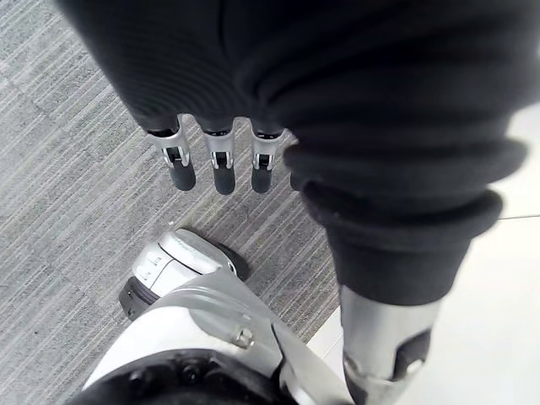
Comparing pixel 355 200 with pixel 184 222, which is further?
pixel 184 222

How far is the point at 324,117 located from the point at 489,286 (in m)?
0.400

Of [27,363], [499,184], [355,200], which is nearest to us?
[355,200]

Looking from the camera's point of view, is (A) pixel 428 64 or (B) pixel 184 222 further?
(B) pixel 184 222

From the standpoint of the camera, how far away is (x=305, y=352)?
5.10 inches

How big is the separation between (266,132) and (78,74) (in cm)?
58.7

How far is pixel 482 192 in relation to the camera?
6.7 cm

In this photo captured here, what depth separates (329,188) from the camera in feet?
0.233

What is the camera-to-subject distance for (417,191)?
2.41 inches

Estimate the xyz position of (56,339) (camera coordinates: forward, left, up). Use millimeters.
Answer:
(511, 443, -261)

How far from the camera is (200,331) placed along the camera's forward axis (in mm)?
113

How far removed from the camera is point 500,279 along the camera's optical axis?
32.7 centimetres

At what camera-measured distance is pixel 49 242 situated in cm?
51.6

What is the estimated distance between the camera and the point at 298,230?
57.7cm

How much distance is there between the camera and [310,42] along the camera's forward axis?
0.161 feet

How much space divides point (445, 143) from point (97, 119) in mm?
648

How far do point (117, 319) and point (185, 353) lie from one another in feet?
1.790

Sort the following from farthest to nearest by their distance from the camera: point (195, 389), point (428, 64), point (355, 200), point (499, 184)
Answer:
point (499, 184)
point (195, 389)
point (355, 200)
point (428, 64)

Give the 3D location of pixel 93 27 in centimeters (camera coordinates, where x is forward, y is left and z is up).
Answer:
(6.2, 4.5, 4.4)

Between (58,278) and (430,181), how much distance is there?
2.219ft

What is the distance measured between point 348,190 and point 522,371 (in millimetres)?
319

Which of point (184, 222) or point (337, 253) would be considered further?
point (184, 222)

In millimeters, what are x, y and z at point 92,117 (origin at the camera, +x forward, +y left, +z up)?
(528, 381, 191)
